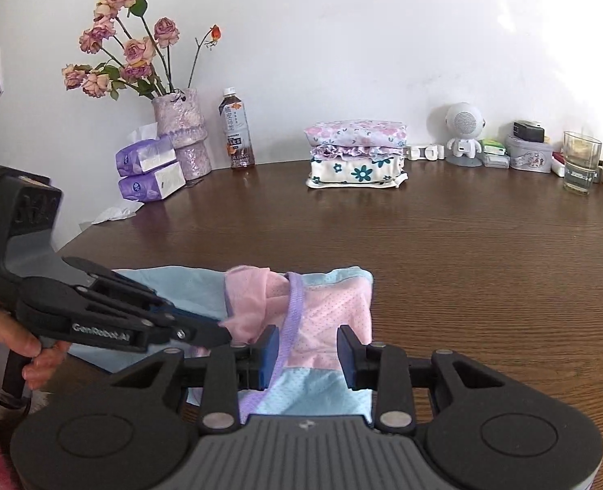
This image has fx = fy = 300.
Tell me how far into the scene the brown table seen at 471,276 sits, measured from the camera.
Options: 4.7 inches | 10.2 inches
10.2 inches
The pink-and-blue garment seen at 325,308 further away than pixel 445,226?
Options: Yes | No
No
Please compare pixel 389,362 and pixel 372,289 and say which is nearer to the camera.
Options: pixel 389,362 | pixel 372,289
pixel 389,362
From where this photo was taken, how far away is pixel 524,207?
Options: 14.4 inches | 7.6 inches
14.4 inches
